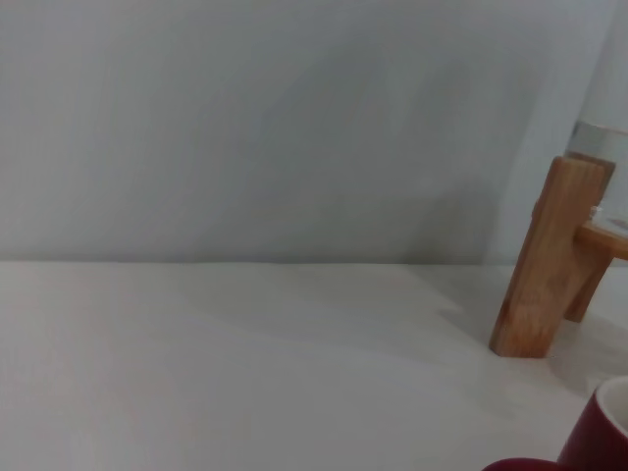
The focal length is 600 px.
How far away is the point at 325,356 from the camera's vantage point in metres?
0.36

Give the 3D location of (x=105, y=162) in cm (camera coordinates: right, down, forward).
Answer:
(-13.6, -5.1, 40.6)

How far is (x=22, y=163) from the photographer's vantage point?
381 millimetres

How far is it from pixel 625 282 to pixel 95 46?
2.034 feet

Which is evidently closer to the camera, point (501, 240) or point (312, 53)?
point (312, 53)

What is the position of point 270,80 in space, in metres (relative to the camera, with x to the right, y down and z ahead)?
(-0.027, -0.116, 0.440)

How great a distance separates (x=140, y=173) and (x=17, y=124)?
8.3 cm

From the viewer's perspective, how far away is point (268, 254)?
1.638 feet

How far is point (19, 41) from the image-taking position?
0.35 meters

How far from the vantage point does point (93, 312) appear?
34.8cm

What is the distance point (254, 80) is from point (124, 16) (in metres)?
0.10

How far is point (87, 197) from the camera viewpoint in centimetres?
40.9

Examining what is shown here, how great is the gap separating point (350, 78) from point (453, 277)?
216 millimetres

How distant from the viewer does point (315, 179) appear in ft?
1.62

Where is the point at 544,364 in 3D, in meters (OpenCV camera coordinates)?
(0.166, 0.089, 0.424)

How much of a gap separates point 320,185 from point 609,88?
22.6cm

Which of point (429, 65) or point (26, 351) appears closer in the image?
point (26, 351)

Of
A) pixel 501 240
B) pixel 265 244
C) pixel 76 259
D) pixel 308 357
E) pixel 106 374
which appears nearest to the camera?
pixel 106 374

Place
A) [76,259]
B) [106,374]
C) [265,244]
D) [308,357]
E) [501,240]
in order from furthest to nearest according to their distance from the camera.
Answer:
1. [501,240]
2. [265,244]
3. [76,259]
4. [308,357]
5. [106,374]

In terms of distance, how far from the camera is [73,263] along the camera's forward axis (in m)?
0.40

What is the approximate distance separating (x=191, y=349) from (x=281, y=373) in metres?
0.05

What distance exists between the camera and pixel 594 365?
0.44 m

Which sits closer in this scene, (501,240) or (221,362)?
(221,362)
